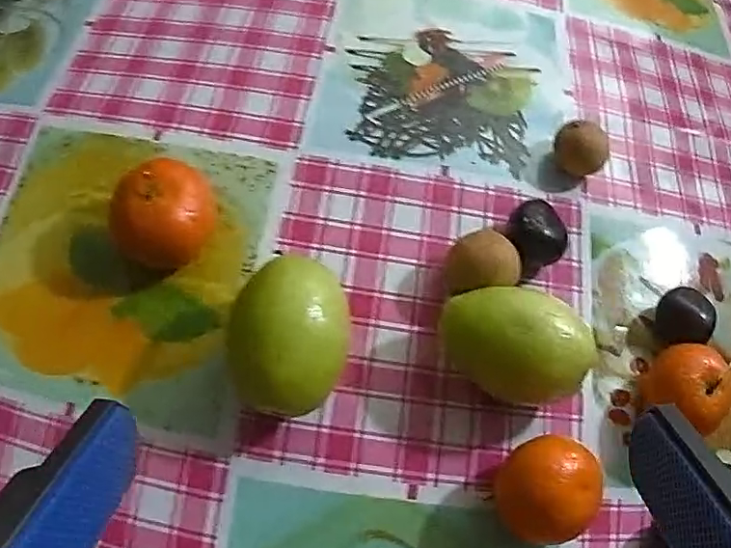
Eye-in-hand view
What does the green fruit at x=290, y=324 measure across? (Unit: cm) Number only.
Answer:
4
